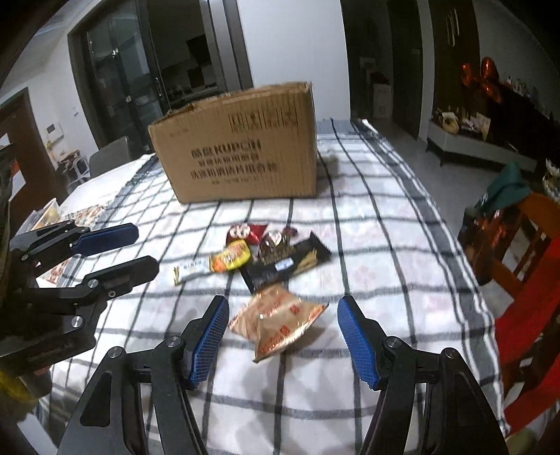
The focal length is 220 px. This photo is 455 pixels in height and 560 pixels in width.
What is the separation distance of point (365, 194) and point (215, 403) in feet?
1.035

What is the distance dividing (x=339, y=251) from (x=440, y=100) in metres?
2.497

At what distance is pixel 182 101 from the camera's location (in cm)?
265.9

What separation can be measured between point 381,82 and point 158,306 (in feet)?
12.157

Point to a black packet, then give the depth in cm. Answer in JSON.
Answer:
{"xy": [287, 263], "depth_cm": 22.1}

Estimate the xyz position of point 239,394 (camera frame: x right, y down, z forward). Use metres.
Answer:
(-0.036, 0.127, 0.144)

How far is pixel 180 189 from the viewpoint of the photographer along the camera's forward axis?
319mm

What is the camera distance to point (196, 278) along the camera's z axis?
23.5 cm

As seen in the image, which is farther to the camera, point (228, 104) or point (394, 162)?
point (394, 162)

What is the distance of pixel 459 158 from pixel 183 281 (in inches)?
105.67

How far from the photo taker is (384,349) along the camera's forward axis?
72mm

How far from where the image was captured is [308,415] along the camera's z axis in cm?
12.6

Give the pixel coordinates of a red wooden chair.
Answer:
(525, 280)

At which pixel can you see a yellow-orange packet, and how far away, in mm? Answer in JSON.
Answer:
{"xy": [232, 259], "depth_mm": 227}

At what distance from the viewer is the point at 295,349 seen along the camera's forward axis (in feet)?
0.549

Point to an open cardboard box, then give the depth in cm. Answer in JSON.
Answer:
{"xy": [244, 150], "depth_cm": 25.8}

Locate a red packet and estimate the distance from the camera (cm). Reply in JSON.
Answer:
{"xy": [244, 230], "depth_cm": 24.7}

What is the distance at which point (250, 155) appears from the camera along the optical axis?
0.262 metres

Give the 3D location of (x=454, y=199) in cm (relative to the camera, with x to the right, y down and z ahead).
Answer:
(138.8, -33.8, 132.0)

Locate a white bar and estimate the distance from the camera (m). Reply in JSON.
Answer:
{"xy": [190, 271], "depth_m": 0.232}

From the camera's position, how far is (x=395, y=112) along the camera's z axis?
8.303 feet

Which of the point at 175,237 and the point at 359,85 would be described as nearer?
the point at 175,237

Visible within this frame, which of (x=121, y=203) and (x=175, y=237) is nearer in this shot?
(x=175, y=237)
